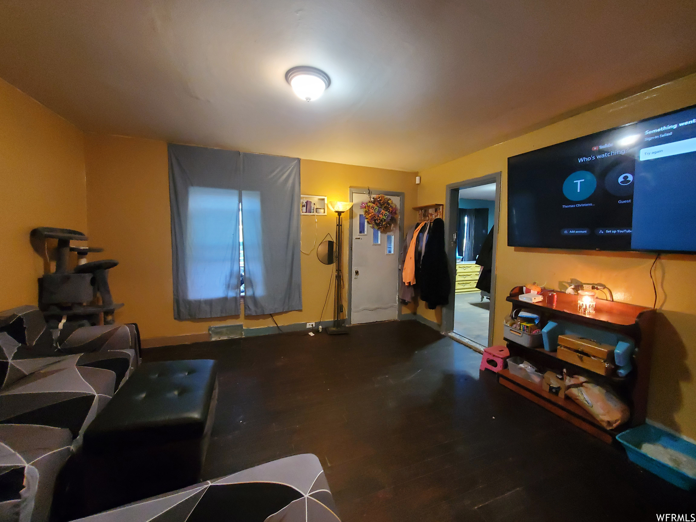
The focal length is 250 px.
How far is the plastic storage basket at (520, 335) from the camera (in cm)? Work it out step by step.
Edges: (503, 332), (542, 341)
True span ≈ 35.4 cm
Apparent span = √((542 − 503)² + (341 − 332)²) = 40 px
Distance = focal length × true span ÷ apparent span = 250 × 35.4 ÷ 40 = 221.2 cm
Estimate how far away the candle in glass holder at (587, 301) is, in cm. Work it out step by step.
Edges: (587, 289), (587, 313)
True span ≈ 18.1 cm
Apparent span = 313 − 289 = 24 px
Distance = focal length × true span ÷ apparent span = 250 × 18.1 ÷ 24 = 188.5 cm
